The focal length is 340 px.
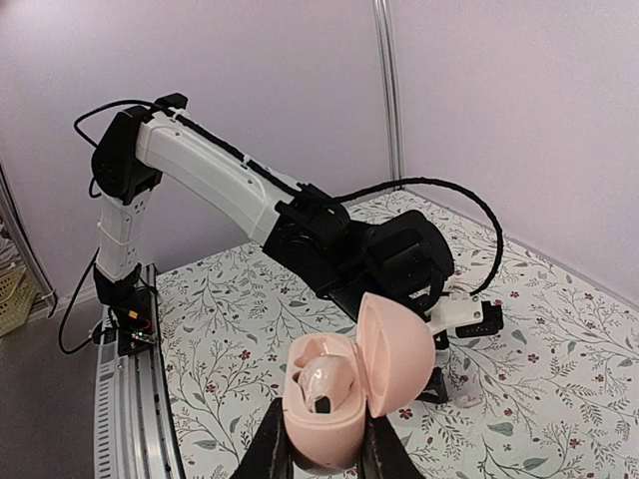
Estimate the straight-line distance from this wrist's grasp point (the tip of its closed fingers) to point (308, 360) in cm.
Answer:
1.7

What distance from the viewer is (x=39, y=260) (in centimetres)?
63.1

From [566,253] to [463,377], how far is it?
14.39 inches

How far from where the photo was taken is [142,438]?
1.189 ft

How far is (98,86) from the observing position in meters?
0.569

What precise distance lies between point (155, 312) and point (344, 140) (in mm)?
636

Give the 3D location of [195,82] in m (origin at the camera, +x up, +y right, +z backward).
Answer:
(0.344, -0.278, -0.667)

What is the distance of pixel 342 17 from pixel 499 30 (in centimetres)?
40.8

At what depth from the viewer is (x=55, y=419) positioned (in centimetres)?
38.0

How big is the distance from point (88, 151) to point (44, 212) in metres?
0.182

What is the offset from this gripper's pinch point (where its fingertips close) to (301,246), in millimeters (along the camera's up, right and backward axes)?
(44, -19, -218)

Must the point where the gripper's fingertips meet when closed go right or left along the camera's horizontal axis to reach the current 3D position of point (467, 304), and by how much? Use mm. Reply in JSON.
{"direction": "right", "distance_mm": 155}

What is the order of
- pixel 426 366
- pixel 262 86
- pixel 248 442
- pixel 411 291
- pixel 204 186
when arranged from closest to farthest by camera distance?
pixel 426 366 → pixel 411 291 → pixel 204 186 → pixel 248 442 → pixel 262 86

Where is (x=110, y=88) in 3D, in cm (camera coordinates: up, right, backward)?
(31.9, -45.0, -58.5)

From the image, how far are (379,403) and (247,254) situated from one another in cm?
71.1

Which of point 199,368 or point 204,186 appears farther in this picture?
point 199,368

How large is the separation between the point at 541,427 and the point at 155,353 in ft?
1.909

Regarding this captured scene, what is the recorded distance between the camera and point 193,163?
0.321 meters

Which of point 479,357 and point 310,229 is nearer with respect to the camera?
point 310,229

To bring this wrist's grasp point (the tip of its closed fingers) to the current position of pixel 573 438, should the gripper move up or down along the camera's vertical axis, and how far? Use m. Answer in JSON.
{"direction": "down", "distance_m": 0.183}

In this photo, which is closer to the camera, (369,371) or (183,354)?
(369,371)

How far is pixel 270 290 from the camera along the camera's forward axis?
63.0cm

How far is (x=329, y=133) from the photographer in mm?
866

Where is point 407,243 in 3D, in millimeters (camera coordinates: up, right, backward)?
(-6, 77, -293)

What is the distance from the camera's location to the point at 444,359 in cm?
42.9

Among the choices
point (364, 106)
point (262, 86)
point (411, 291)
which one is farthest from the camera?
point (364, 106)

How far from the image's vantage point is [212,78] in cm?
68.1
